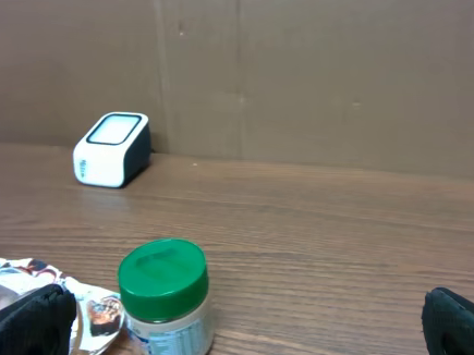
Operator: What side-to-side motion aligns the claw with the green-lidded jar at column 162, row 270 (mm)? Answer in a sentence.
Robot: The left/right gap between the gripper fingers and the green-lidded jar at column 162, row 270 measures 69mm left.
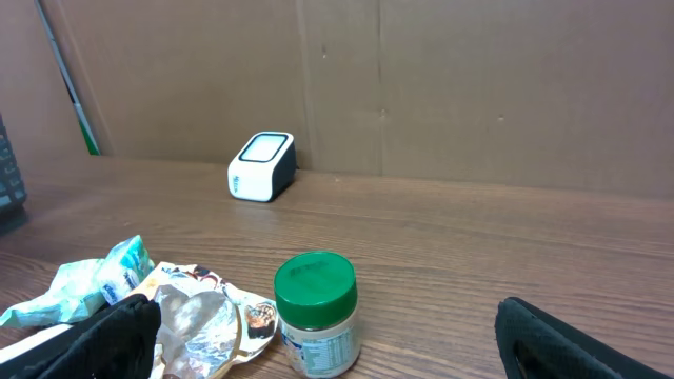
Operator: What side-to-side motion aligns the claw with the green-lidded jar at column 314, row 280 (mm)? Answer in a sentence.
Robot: The left/right gap between the gripper fingers and the green-lidded jar at column 314, row 280 measures 16mm left.
